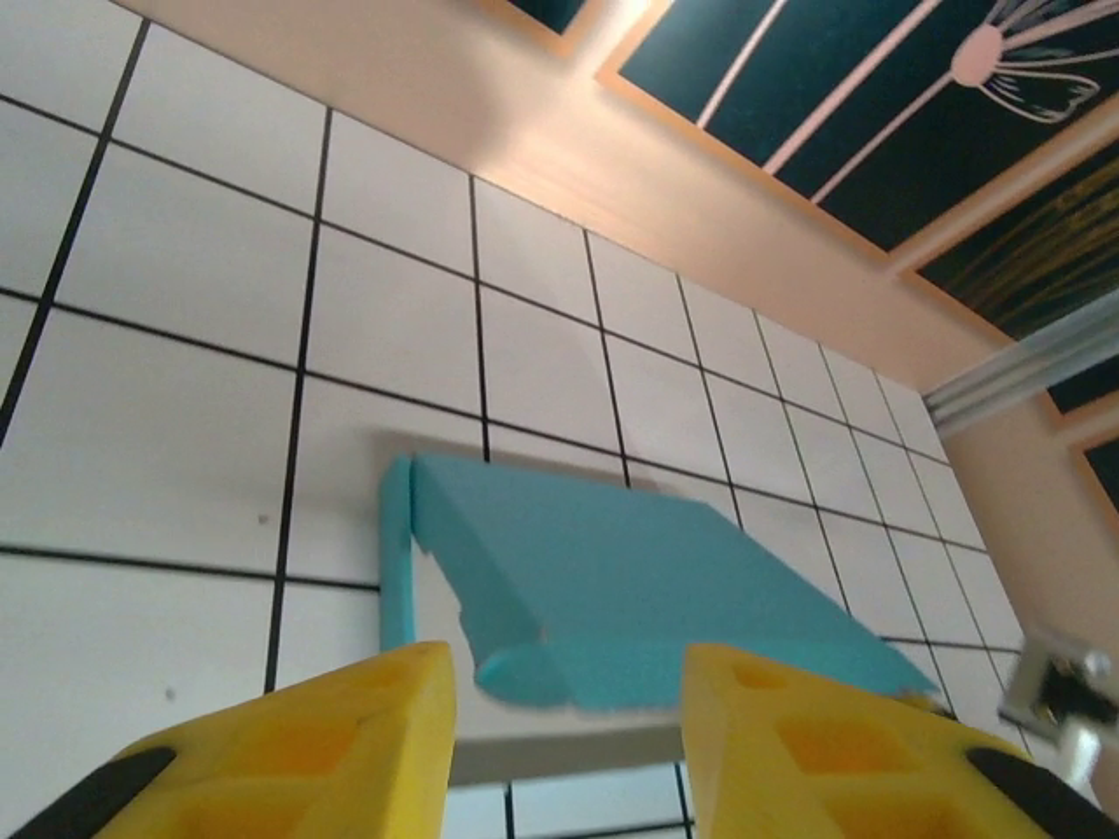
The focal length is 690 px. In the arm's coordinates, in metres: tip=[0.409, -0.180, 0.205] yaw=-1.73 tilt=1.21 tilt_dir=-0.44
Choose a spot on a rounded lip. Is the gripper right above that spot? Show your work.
Rounded lip: at (525, 656)
Spot straight below the gripper: (194, 829)
Error right in the picture ≈ 0.052 m
Error up in the picture ≈ 0.037 m
Picture right, in the arm's axes = (cos(yaw), sin(yaw)) = (cos(-1.73), sin(-1.73)) = (-0.159, -0.987)
Picture up, in the arm's axes = (-sin(yaw), cos(yaw)) = (0.987, -0.159)
Move = error right × picture right + error up × picture up = 0.052 × (-0.159, -0.987) + 0.037 × (0.987, -0.159) = (0.028, -0.057) m
Target = tip + move = (0.409, -0.180) + (0.028, -0.057) = (0.437, -0.237) m
Length of the move = √(0.028² + (-0.057)²) = 0.064 m
Lined up (within 0.02 m)? 0.064 ≥ 0.02, so no
